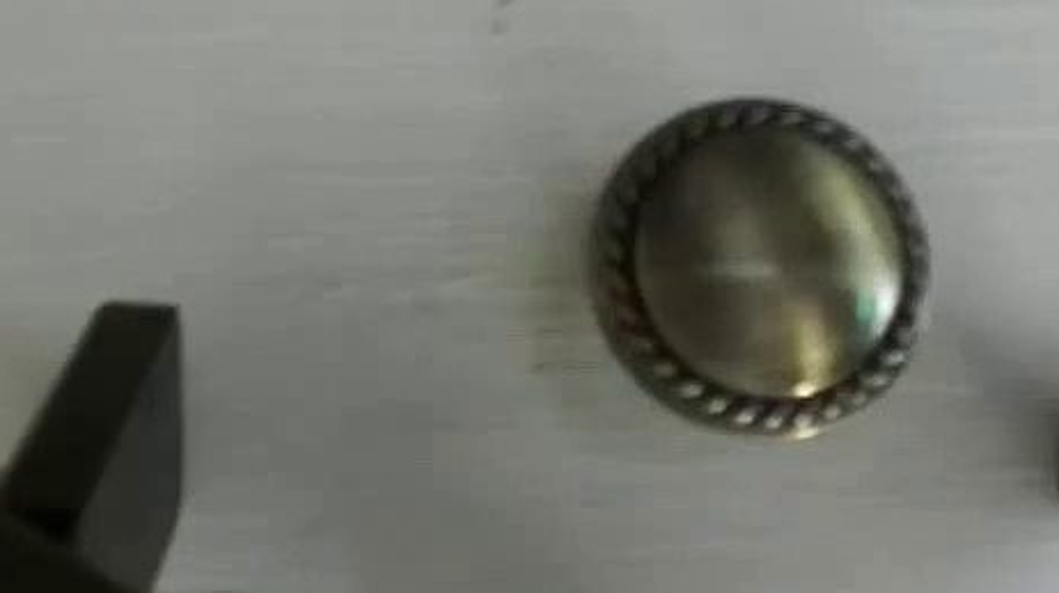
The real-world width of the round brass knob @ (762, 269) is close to 0.031 m.
